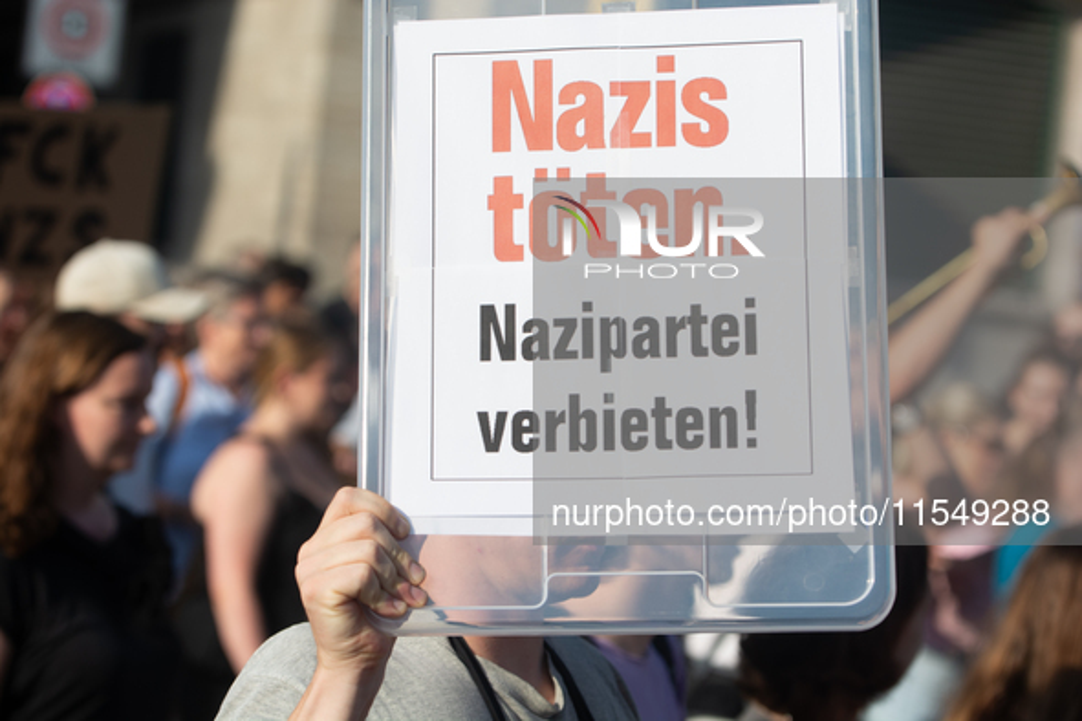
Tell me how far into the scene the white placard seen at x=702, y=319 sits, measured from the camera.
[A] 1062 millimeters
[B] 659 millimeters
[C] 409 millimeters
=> A
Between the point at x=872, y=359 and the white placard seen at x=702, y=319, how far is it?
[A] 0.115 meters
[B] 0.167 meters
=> A
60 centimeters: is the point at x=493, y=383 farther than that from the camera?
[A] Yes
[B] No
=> A
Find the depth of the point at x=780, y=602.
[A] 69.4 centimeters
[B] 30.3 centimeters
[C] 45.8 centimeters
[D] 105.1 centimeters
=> D
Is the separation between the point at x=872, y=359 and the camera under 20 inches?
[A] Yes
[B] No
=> B
